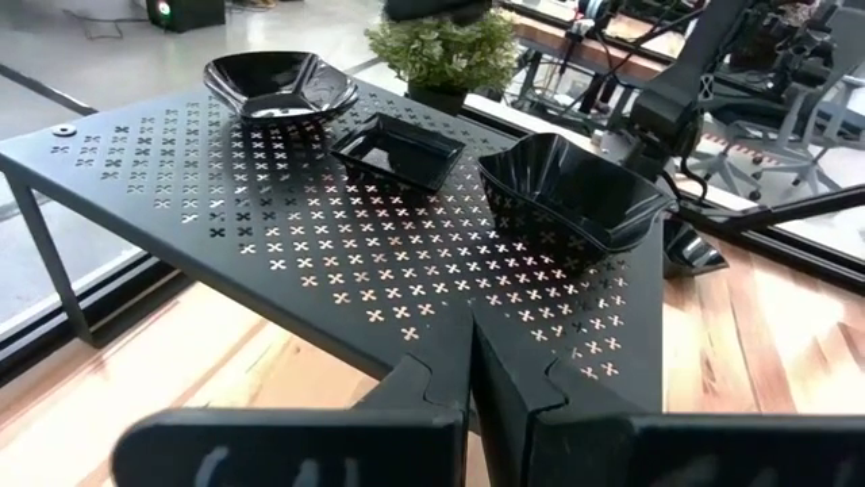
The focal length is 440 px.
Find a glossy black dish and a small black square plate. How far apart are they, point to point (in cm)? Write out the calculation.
Glossy black dish: at (280, 87), depth ≈ 28.1 cm
Small black square plate: at (388, 148), depth ≈ 26.0 cm
Difference in the image plane ≈ 8.5 cm
Depth difference = 28.1 - 26.0 = 2.1 cm
Total distance = √(difference in the image plane² + depth difference²) = √(8.5² + 2.1²) = 8.8 cm
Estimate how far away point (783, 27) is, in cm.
139.9
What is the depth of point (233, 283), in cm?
17.2
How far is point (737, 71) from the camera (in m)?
1.490
